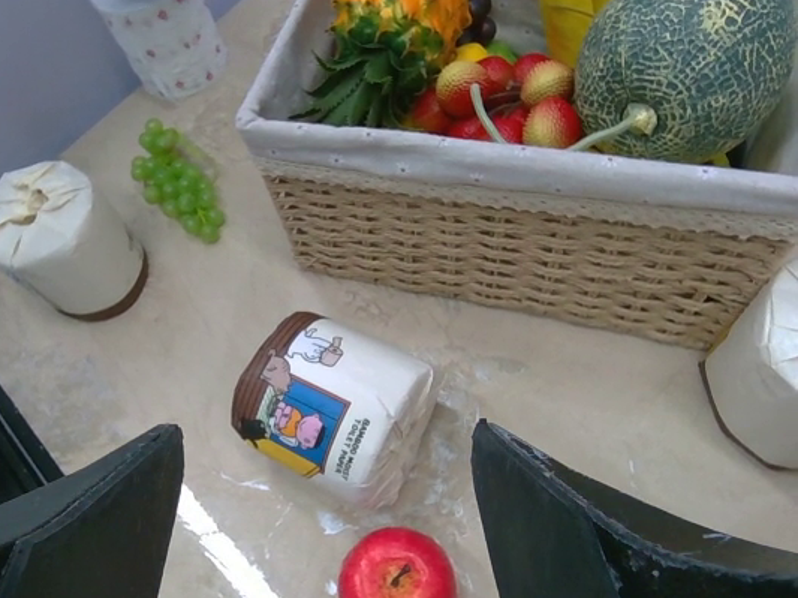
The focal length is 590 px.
If the aim is to nudge the cream-wrapped roll seen at 753,366 so it ends up nearer the paper towel roll seen at 51,231, should the gripper contact the cream-wrapped roll seen at 753,366 on its left or right side from the camera's perspective?

Right.

Which half of the photo should I crop off to remove the cream-wrapped roll seen at 753,366, left or right?

Right.

Rotating the picture 90 degrees counterclockwise, which would sit farther right, the cream-wrapped roll seen at 753,366 or the paper towel roll seen at 51,231?

The cream-wrapped roll.

